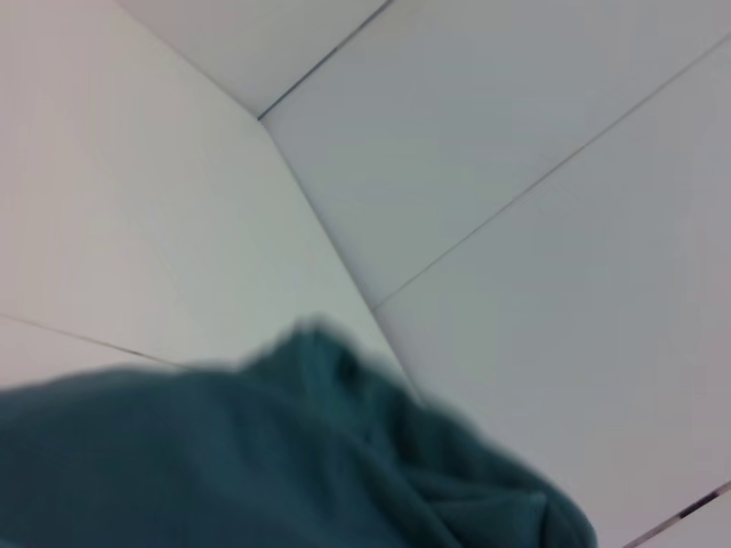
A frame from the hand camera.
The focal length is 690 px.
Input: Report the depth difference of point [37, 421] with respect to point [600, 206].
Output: around -19.4 inches
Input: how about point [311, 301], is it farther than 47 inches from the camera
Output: no
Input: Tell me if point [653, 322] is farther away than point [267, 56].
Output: no
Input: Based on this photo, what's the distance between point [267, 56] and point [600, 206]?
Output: around 19.9 inches
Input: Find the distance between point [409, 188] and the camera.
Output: around 35.9 inches
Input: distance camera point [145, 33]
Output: around 33.2 inches
